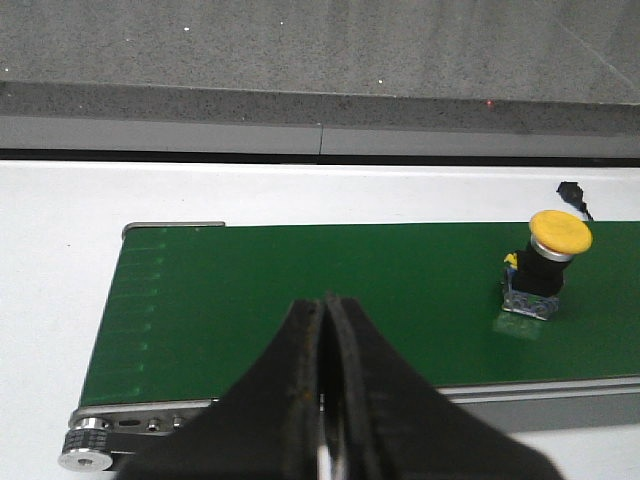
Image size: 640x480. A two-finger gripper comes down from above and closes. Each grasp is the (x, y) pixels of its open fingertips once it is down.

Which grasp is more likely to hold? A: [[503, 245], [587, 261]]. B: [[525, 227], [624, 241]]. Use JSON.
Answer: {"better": "A", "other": "slips"}

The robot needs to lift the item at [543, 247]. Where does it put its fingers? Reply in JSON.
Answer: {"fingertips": [[502, 252], [592, 272]]}

